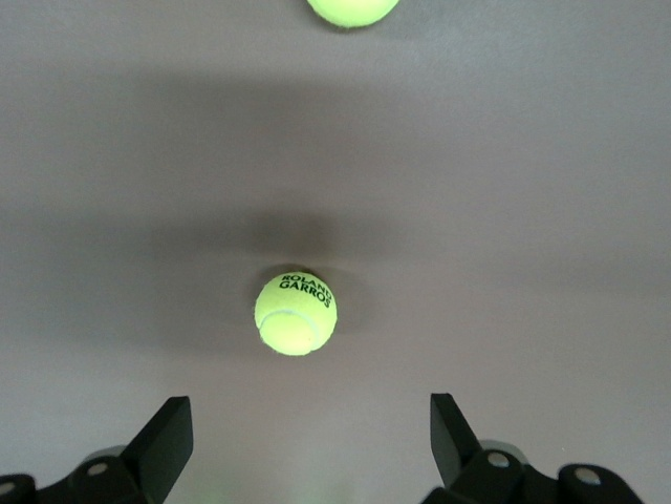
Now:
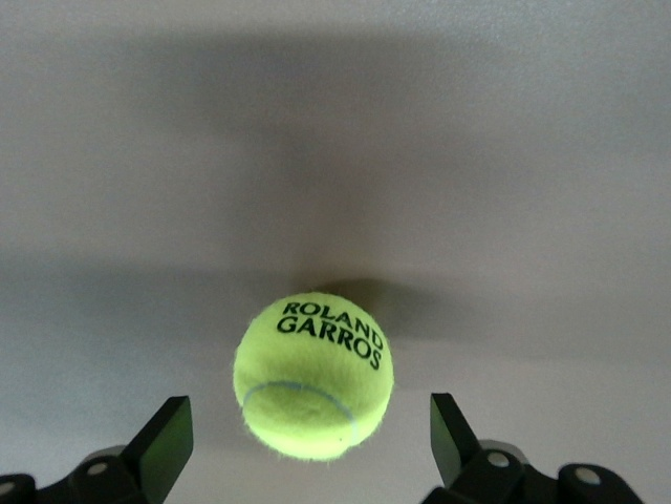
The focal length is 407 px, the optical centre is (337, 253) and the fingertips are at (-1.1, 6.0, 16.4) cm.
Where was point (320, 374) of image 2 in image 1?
[300, 307]
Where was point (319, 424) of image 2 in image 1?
[298, 330]
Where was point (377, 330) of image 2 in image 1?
[328, 290]
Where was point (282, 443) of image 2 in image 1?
[277, 343]
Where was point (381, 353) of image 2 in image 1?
[330, 300]
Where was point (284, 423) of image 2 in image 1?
[281, 331]
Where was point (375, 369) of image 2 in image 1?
[327, 307]
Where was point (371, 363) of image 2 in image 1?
[325, 304]
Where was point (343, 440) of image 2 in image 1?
[310, 340]
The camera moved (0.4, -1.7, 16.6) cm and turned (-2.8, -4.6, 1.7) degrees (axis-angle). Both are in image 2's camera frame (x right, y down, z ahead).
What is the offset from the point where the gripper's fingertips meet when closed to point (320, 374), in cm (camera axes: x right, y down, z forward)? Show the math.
Same point in image 1: (300, 307)
Lens distortion: small
Corrected for the turn = (300, 307) rotated by (2.8, 4.6, -1.7) degrees = (334, 287)
Shift in y = 287 - 374 = -87 px
Pixels from centre = 287 - 253 = 34 px
Depth = (focal length * move down - pixels from centre * move ahead) / shift = (407 * (-1.7) - 34 * 16.6) / (-87) = (-691.9 - 564.4) / (-87) = -1256.3 / (-87) = 14.4 cm
Right of the camera = (x - centre x) * depth / focal length = (320 - 337) * 14.4 / 407 = -0.6 cm
Down from the camera = (y - centre y) * depth / focal length = (374 - 253) * 14.4 / 407 = 4.3 cm
From the fingertips = (right, down, depth) - fingertips = (-0.6, 4.3, 14.4) - (-1.1, 6.0, 16.4) = (0.5, -1.7, -2.0) cm
Would the fingertips close on that exact spot? no
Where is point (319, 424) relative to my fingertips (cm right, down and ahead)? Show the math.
Same point in image 1: (298, 330)
Lens distortion: small
Corrected for the turn = (298, 330) rotated by (2.8, 4.6, -1.7) degrees = (333, 310)
Shift in y = 310 - 424 = -114 px
Pixels from centre = 310 - 253 = 57 px
Depth = (focal length * move down - pixels from centre * move ahead) / shift = (407 * (-1.7) - 57 * 16.6) / (-114) = (-691.9 - 946.2) / (-114) = -1638.1 / (-114) = 14.4 cm
Right of the camera = (x - centre x) * depth / focal length = (319 - 337) * 14.4 / 407 = -0.6 cm
Down from the camera = (y - centre y) * depth / focal length = (424 - 253) * 14.4 / 407 = 6.1 cm
From the fingertips = (right, down, depth) - fingertips = (-0.6, 6.1, 14.4) - (-1.1, 6.0, 16.4) = (0.5, 0.1, -2.0) cm
Would the fingertips close on that exact spot? yes
